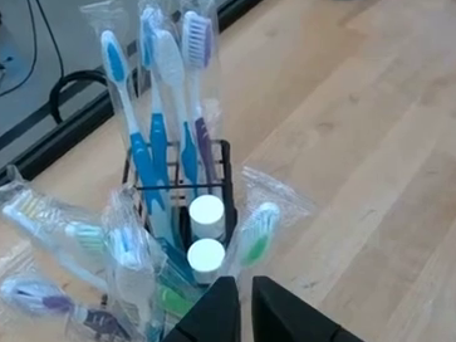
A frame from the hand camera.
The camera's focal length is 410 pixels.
Tell me the horizontal and vertical moves to align the end effector with the toothbrush at pixel (117, 71). Report lengths in mm. Roughly is fine. Answer in JSON. Positive means right and up.
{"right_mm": -60, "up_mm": 56}
Are the gripper fingertips closer than 87 mm to the white cap at pixel (206, 209)? Answer in JSON.
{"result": false}
Is the gripper going to be short of the toothbrush at pixel (117, 71) even after moving 93 mm in the direction it points? Answer in JSON.
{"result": true}
